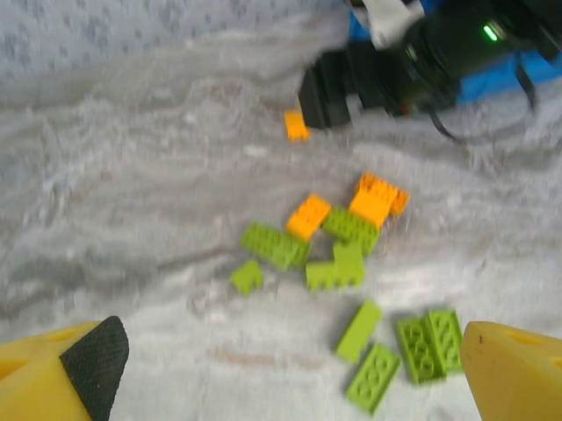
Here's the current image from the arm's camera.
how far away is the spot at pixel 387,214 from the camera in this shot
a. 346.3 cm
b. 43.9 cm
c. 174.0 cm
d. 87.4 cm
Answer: b. 43.9 cm
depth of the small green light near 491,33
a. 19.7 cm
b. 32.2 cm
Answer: a. 19.7 cm
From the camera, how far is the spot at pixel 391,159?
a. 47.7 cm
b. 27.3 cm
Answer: a. 47.7 cm
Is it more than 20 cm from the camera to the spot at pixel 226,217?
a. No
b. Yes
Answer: b. Yes
